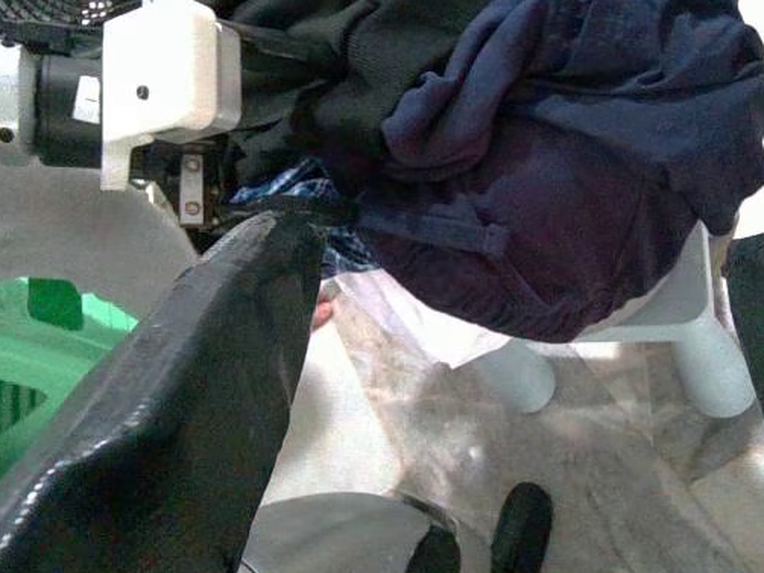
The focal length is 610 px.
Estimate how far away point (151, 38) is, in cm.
21.9
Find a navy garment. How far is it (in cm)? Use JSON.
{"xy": [593, 117], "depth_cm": 29.0}
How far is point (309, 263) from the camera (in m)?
0.09
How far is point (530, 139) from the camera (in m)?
0.30
